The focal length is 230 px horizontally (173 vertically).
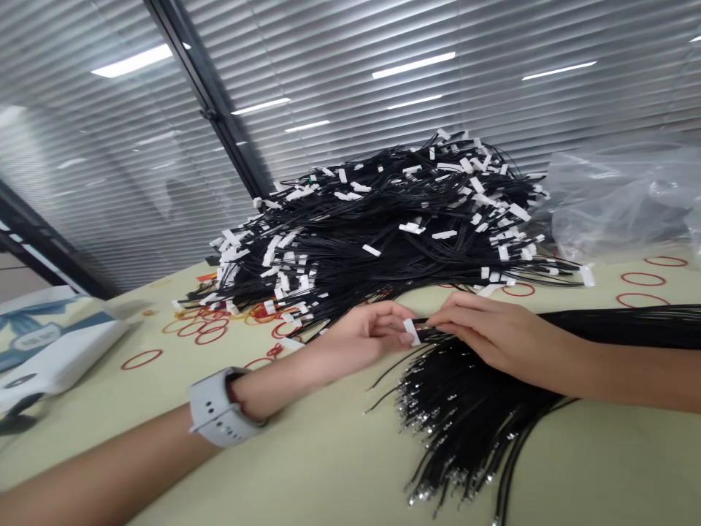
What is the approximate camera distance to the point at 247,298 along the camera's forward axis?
1.332 ft

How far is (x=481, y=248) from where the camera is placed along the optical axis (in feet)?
0.95

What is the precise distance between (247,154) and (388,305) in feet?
2.08

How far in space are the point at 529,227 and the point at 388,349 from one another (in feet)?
1.29

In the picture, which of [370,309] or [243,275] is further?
[243,275]

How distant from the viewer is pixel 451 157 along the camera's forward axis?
1.439ft

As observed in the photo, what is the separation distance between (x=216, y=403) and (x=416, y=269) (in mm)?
260

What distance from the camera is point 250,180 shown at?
0.63 m

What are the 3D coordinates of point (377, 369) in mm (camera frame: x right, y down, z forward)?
(26, 128, 209)

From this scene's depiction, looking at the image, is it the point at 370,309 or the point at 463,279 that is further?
the point at 463,279

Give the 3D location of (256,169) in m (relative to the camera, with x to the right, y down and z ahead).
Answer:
(-0.237, -0.321, 0.626)

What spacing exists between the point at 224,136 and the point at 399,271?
0.60m

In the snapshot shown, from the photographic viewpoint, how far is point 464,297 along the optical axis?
7.39 inches

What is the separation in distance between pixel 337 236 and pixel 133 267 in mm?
1148

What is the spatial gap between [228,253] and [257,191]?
0.30m

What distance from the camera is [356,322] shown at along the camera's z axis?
0.20m

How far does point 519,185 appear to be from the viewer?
30.5 centimetres

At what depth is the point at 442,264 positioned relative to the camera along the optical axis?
292 mm

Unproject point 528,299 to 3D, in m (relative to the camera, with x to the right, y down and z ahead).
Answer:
(0.210, 0.057, 0.246)

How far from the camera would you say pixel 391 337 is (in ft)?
0.68

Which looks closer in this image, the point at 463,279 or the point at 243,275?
the point at 463,279
